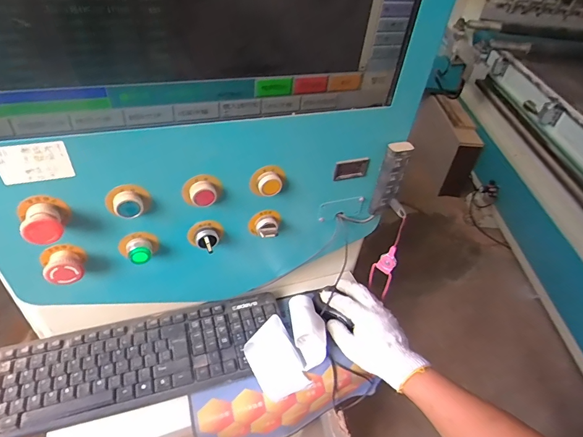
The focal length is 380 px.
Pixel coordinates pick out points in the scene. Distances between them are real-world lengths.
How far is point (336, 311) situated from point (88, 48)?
0.475 metres

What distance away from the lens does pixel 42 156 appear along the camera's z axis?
0.353 m

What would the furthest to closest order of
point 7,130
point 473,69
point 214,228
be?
point 473,69, point 214,228, point 7,130

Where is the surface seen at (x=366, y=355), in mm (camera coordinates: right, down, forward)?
(111, 205, 569)

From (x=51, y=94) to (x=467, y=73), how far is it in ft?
7.639

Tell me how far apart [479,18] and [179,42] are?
2.452 meters

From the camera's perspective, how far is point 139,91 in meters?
0.351

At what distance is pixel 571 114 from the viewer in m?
1.698

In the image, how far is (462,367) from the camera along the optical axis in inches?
73.39

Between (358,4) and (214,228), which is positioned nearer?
(358,4)

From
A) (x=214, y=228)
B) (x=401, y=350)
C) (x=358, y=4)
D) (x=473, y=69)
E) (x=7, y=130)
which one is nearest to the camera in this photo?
(x=7, y=130)

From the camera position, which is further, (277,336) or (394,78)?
(277,336)

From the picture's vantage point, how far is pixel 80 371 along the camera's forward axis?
0.519 metres

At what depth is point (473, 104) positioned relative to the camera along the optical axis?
238.4 cm

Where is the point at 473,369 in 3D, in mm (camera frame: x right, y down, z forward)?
(877, 728, 1844)

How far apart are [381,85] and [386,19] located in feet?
0.242

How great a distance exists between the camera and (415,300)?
80.92 inches

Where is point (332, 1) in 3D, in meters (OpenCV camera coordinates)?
(0.039, -0.205, 0.361)

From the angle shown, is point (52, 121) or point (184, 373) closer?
point (52, 121)

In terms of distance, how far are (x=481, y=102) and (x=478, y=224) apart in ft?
2.406

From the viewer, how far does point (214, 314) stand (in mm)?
601

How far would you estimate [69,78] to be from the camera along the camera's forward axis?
0.324 m

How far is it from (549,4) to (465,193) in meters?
1.094
